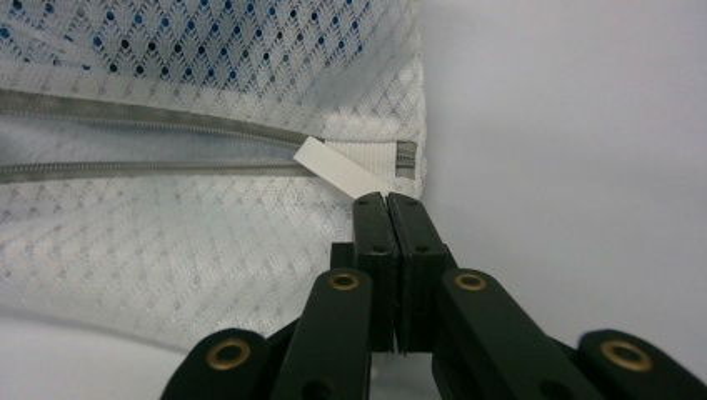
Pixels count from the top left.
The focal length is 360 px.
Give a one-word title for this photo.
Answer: Unzipped
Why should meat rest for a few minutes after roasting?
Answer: Resting lets the meat hold on to more of its juices when it is sliced.
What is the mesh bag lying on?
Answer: The mesh bag is lying on a plain white surface.
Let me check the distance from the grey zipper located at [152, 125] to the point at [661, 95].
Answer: ~19.8 cm
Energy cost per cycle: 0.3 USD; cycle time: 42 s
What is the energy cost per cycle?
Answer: 0.3 USD
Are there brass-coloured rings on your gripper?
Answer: Yes, there are brass-coloured rings on the black gripper.
